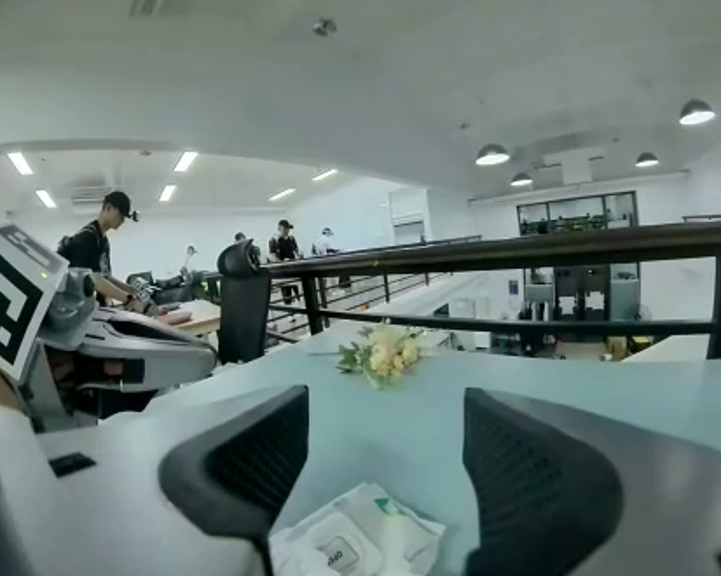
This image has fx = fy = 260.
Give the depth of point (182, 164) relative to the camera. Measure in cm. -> 384cm
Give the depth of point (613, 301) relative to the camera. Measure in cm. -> 478cm
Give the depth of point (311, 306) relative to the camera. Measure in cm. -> 121cm
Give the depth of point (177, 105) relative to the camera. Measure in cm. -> 189cm
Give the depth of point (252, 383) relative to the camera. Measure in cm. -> 61cm
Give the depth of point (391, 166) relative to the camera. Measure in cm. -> 409cm
